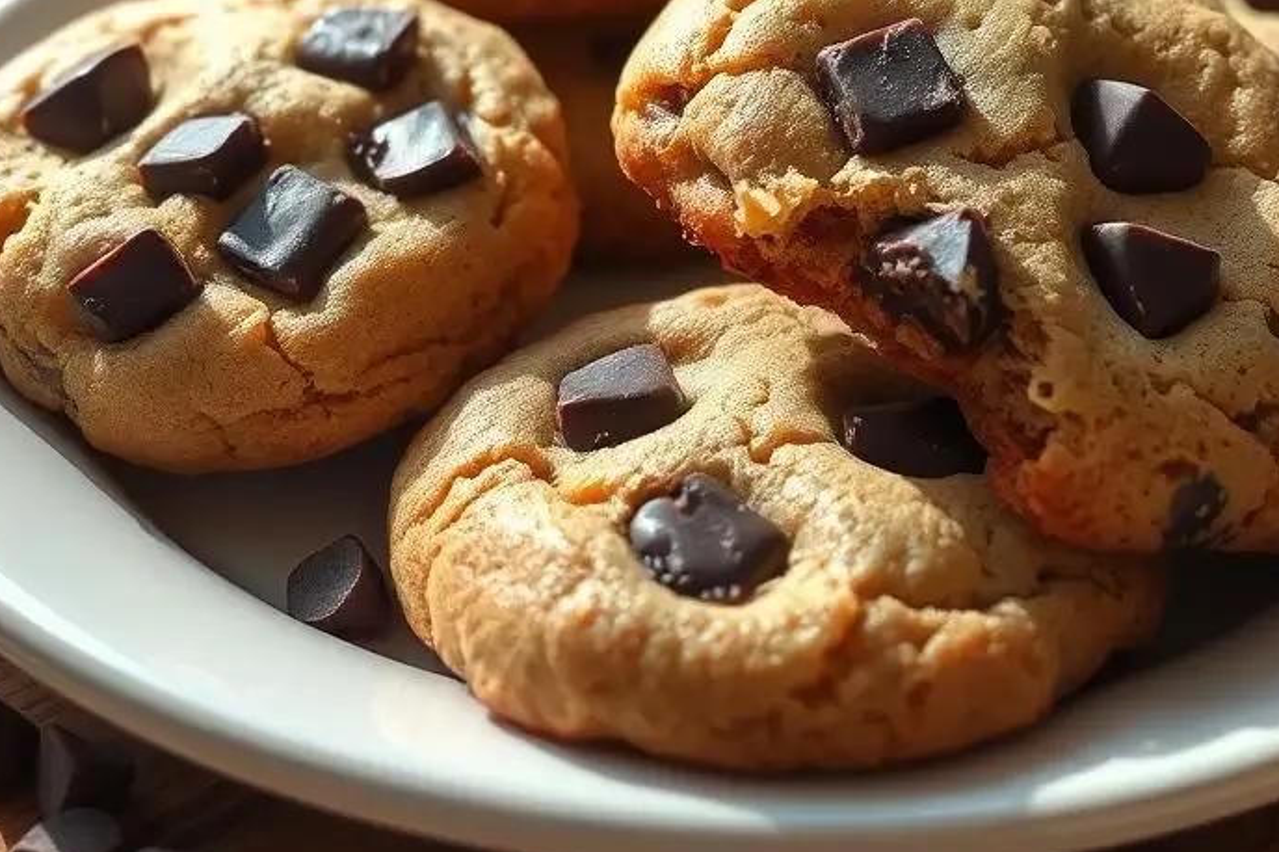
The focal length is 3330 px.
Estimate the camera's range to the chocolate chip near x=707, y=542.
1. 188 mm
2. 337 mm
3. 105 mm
2

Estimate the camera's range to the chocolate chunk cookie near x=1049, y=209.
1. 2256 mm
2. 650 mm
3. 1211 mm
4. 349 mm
4

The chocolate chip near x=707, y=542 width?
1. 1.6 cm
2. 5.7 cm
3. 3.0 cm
1

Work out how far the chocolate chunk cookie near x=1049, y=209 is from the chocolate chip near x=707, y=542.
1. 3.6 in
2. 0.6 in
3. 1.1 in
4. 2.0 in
4

